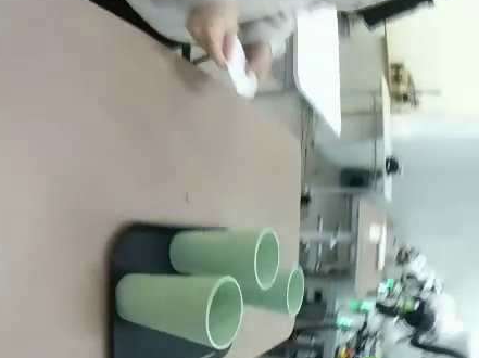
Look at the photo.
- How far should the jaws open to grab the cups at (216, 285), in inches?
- ~3.0 in.
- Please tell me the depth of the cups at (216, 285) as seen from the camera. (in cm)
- ~44.7 cm.
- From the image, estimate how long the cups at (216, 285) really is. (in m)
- ~0.171 m.
